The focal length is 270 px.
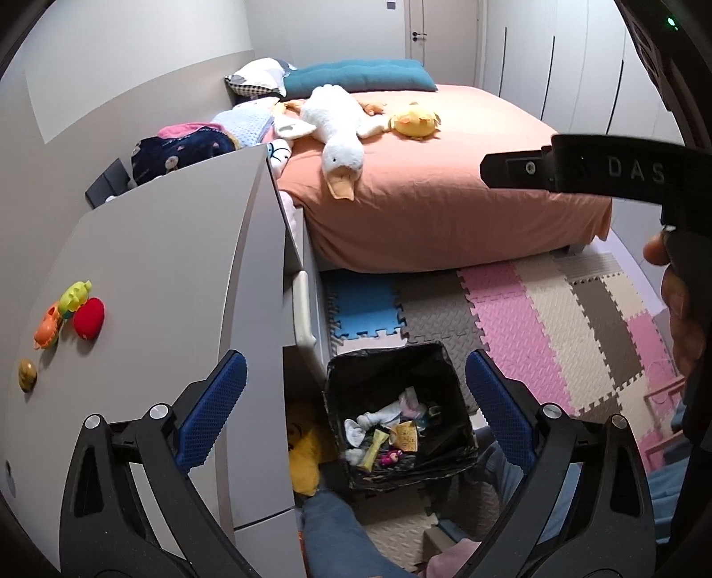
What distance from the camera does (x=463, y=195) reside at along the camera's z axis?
2.780 feet

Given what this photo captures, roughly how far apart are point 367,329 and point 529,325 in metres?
0.663

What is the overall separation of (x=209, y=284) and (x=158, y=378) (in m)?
0.092

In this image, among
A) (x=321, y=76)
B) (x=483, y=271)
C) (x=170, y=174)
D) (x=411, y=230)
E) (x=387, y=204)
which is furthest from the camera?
(x=321, y=76)

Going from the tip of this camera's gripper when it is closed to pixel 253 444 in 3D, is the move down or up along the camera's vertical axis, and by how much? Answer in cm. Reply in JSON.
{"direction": "down", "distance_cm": 9.9}

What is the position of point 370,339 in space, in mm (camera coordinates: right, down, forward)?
(44, 201, 993)

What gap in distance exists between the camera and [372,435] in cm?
75.1

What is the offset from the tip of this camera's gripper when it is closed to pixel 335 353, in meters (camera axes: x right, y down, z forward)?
(-0.080, 0.212, 0.832)

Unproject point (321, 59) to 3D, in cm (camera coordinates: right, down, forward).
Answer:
(-36.4, -226.5, 206.8)

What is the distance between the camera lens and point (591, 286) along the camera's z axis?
1.033 metres

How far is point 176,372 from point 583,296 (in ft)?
4.877

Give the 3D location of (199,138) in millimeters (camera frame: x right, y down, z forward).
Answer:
(-392, -362, 527)

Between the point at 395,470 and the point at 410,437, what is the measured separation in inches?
4.53

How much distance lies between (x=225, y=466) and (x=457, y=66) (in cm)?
360.6

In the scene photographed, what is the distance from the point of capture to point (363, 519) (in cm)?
57.9

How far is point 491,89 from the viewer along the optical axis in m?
2.297

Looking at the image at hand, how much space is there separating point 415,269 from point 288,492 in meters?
0.942

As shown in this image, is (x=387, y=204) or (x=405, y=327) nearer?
(x=387, y=204)

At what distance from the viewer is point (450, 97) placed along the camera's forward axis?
1450mm

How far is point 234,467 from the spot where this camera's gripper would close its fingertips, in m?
0.126

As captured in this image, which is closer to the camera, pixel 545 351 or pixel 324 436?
pixel 324 436

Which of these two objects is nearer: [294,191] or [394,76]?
[294,191]

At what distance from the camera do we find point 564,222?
968mm

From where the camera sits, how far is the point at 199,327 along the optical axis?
0.613ft

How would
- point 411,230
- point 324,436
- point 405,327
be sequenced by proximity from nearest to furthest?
point 324,436, point 411,230, point 405,327

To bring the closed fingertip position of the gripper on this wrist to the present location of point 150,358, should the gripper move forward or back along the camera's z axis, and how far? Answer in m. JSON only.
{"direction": "forward", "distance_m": 0.039}

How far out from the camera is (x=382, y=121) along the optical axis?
3.406 feet
